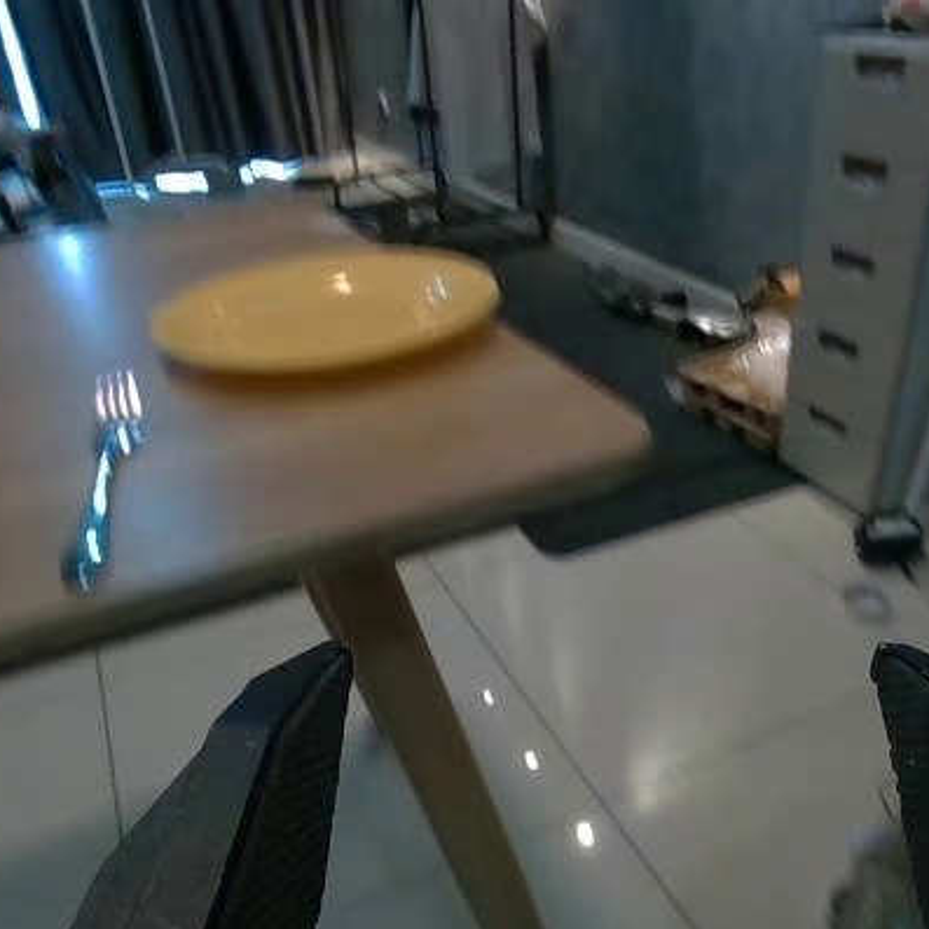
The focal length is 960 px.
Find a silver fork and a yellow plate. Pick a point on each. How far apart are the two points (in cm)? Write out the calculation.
Silver fork: at (120, 410), depth ~ 52.2 cm
Yellow plate: at (431, 286), depth ~ 62.7 cm
Gap across the image ~ 18.8 cm
Depth gap = 62.7 - 52.2 = 10.5 cm
Total distance = sqrt(gap across the image**2 + depth gap**2) = sqrt(18.8**2 + 10.5**2) = 21.5 cm
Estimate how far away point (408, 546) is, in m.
0.411
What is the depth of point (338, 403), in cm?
50.6
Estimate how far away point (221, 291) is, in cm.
65.0
